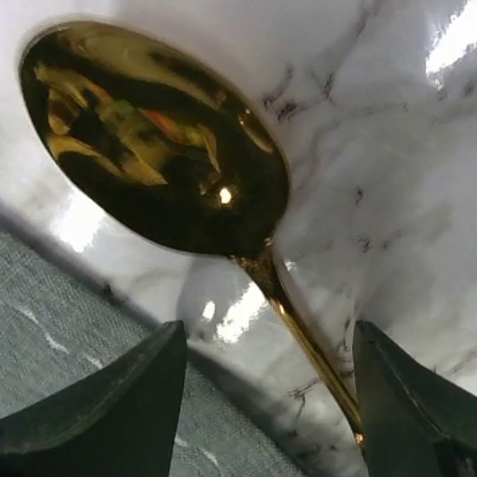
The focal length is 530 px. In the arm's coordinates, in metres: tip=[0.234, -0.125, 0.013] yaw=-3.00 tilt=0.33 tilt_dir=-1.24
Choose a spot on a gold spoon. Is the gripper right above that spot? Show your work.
Gold spoon: at (159, 140)
Where the gripper would land: (269, 326)
Offset right in the picture ≈ -0.022 m
Offset up in the picture ≈ 0.058 m
Picture right, in the arm's axes = (cos(yaw), sin(yaw)) = (cos(-3.00), sin(-3.00)) = (-0.990, -0.141)
Picture up, in the arm's axes = (-sin(yaw), cos(yaw)) = (0.141, -0.990)
Move = offset right × picture right + offset up × picture up = -0.022 × (-0.990, -0.141) + 0.058 × (0.141, -0.990) = (0.030, -0.054) m
Target = tip + move = (0.234, -0.125) + (0.030, -0.054) = (0.264, -0.179) m
Length of the move = √(0.030² + (-0.054)²) = 0.062 m
Lined up (within 0.02 m)? 0.062 ≥ 0.02, so no
